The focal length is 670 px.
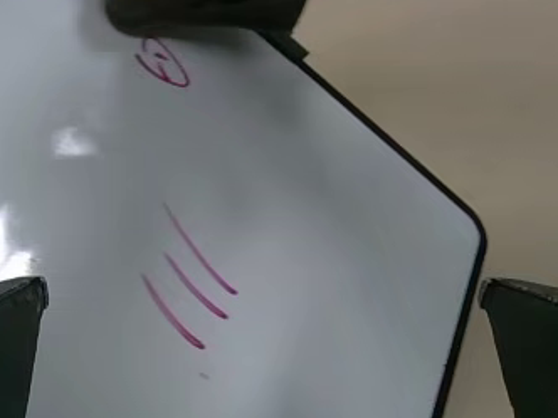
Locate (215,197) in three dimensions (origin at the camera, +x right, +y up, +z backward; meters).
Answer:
(-0.020, 0.004, -0.211)

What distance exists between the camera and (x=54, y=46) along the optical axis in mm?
200

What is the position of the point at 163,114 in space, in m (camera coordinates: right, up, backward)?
(-0.037, 0.030, -0.213)

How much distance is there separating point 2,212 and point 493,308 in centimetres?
11.7

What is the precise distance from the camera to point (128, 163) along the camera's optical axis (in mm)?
195

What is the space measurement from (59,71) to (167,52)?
0.139 ft

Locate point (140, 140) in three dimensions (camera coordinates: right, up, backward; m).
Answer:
(-0.043, 0.021, -0.202)

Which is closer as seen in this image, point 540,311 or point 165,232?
point 540,311

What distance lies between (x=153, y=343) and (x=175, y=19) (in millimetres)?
101

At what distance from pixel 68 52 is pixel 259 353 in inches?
4.29

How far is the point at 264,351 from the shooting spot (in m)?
0.19

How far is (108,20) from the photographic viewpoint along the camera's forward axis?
0.711 ft

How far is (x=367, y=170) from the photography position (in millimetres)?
263

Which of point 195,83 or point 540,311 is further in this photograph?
point 195,83

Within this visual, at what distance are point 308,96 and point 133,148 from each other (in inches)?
3.40

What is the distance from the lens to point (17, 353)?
88 mm

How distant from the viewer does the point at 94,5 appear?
217mm

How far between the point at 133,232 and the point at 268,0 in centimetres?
7.9

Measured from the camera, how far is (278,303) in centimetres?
20.6

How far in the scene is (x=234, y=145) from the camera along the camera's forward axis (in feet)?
0.74
